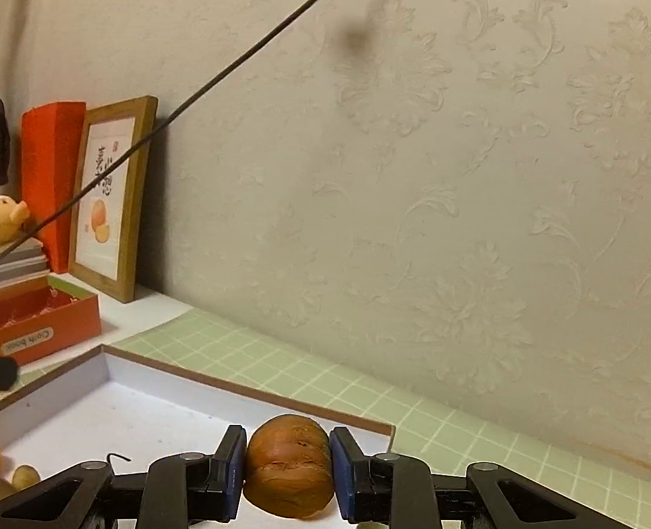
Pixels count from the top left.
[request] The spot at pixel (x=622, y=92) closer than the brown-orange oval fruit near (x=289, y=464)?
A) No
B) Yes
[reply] A
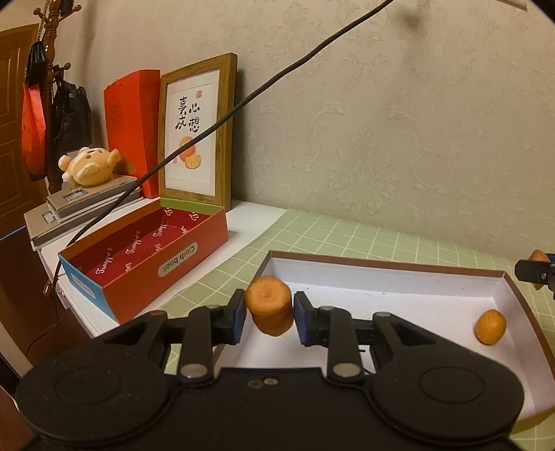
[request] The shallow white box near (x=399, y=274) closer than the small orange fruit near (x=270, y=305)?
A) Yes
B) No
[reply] B
